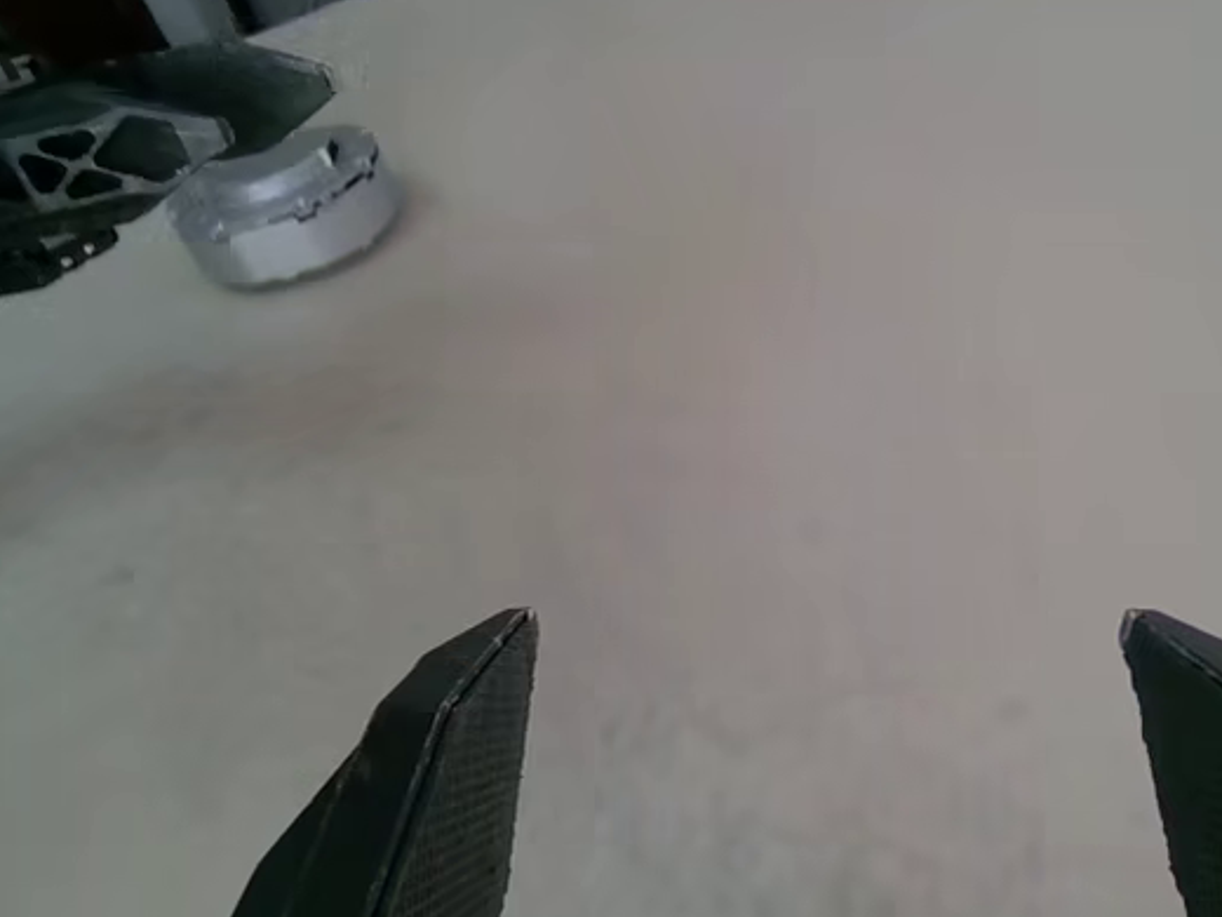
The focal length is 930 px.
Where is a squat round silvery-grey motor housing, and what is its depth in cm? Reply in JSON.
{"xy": [285, 201], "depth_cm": 37.2}
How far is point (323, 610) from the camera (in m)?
0.247
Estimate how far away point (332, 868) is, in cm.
6.6
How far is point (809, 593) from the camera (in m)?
0.221
